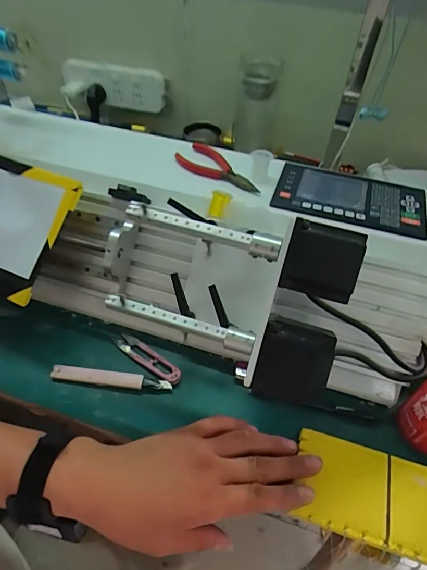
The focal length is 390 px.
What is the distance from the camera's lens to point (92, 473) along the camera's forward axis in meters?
0.33

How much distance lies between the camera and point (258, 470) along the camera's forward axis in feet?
1.13

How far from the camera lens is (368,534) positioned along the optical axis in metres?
0.34

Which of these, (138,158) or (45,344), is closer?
(45,344)

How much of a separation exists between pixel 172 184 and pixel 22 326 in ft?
0.84

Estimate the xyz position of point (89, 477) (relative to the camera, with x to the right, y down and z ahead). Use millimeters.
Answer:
(-103, 161, 325)

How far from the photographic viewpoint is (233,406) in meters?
0.42

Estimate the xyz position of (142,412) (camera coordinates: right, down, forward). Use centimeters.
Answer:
(-7.6, 13.6, 41.3)

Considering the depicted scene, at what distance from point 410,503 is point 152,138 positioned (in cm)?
51.2

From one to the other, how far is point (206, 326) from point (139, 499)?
15.2 centimetres

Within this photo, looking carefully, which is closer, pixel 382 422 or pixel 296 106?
pixel 382 422

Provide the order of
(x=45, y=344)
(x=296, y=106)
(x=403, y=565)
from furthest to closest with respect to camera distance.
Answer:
(x=403, y=565) > (x=296, y=106) > (x=45, y=344)

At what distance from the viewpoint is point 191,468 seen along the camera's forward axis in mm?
336

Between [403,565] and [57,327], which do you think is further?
[403,565]

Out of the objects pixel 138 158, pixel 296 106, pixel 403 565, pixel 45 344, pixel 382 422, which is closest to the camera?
pixel 382 422

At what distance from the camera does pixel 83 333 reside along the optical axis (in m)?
0.48

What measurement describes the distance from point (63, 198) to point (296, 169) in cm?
27.9

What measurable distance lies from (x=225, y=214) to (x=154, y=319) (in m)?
0.15

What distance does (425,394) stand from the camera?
36.5cm

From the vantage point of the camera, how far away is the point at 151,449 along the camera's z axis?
0.36 m

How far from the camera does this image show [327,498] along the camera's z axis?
0.35m

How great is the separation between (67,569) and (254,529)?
0.69 metres

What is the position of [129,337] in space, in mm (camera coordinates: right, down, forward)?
(-102, 64, 472)
